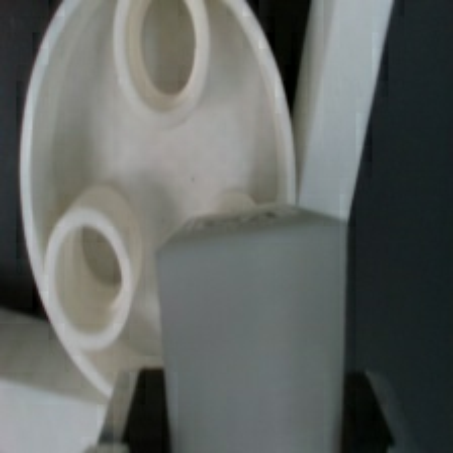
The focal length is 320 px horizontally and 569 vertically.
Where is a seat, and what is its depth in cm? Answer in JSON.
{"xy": [223, 152], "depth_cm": 14.1}
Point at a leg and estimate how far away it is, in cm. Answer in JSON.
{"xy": [253, 304], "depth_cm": 6.8}
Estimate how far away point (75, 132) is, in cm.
13.6
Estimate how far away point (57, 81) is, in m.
0.126
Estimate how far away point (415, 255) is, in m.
0.164
